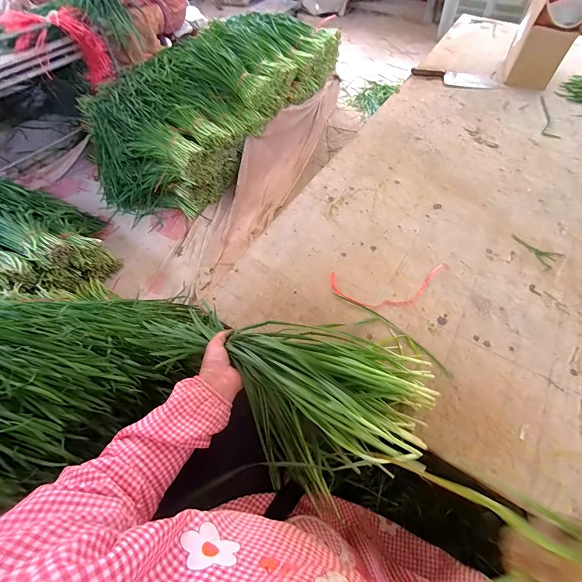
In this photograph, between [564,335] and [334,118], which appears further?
[334,118]

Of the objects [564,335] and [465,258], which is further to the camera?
[465,258]

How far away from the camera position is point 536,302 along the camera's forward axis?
59.1 cm

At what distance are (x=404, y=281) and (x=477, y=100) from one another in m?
0.813

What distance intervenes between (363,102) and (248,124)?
2.883 ft

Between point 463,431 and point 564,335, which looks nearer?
point 463,431

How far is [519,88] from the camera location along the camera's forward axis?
103.2cm

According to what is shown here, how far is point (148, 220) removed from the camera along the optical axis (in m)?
1.286

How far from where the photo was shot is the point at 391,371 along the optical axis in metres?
0.429

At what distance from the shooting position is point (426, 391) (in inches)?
15.46

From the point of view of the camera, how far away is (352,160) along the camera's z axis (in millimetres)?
854

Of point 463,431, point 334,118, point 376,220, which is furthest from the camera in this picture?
point 334,118

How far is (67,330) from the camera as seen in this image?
636 mm

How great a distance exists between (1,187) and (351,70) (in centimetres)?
201.3

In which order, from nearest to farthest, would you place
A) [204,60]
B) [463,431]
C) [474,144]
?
[463,431] < [474,144] < [204,60]

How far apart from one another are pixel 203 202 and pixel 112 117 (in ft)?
1.504

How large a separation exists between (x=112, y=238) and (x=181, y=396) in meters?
1.056

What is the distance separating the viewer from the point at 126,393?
60.7 cm

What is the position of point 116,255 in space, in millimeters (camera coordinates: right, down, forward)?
(-664, -136, 1161)

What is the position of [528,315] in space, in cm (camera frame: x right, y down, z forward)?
(44.9, 4.7, 57.5)

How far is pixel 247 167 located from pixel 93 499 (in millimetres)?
1265

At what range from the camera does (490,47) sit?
122.9cm

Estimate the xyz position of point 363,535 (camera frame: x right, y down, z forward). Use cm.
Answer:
(11.9, 40.4, 50.3)
